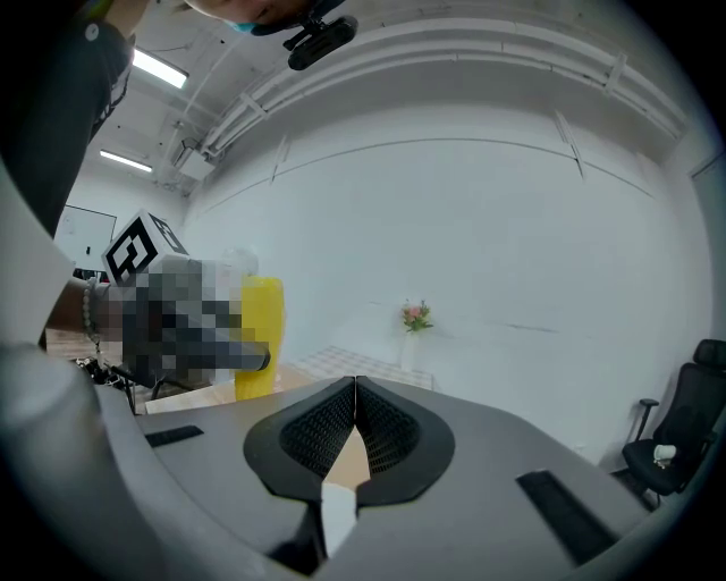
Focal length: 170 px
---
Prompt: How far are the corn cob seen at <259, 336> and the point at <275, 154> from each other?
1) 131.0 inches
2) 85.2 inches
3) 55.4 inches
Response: 2

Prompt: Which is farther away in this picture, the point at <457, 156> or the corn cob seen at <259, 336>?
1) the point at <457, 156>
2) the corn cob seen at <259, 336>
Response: 1

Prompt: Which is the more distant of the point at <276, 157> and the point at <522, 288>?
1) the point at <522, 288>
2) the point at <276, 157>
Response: 2

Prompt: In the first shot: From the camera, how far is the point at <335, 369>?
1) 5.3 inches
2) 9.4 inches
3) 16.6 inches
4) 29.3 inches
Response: 4

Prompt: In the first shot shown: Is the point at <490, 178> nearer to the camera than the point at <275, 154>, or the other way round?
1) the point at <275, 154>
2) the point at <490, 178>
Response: 2

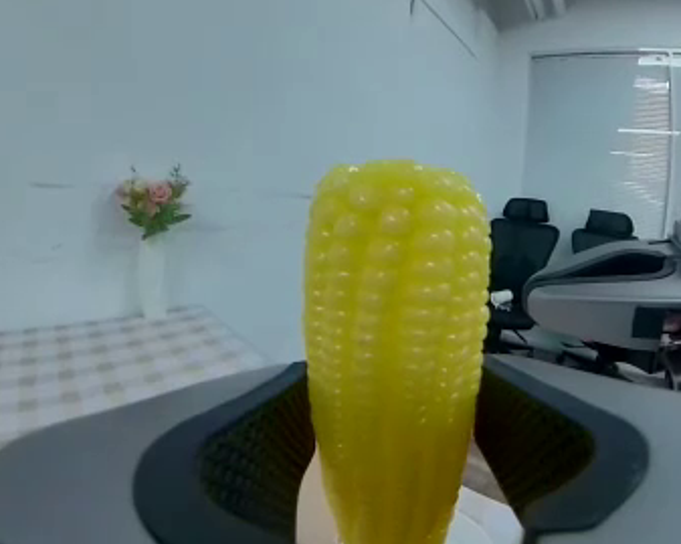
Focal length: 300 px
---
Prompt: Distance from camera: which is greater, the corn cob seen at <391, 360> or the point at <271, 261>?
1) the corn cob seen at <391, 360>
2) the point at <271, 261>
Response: 2

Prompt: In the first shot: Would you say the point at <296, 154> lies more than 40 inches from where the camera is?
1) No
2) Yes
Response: 2

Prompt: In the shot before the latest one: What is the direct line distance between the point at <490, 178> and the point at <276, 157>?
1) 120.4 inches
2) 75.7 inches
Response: 2

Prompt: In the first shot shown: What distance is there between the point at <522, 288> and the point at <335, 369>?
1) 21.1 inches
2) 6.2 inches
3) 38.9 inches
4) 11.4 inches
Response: 3

